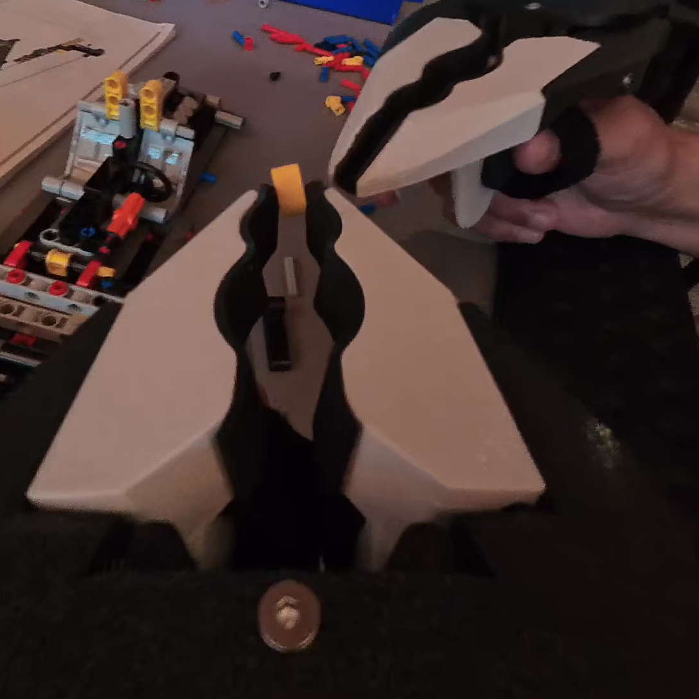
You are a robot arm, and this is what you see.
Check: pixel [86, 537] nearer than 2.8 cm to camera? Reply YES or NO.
NO.
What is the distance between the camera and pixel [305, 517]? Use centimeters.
18.5
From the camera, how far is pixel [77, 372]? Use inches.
3.1
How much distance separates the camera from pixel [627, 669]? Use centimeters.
5.5
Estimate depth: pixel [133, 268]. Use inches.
8.4
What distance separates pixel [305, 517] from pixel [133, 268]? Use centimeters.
12.4
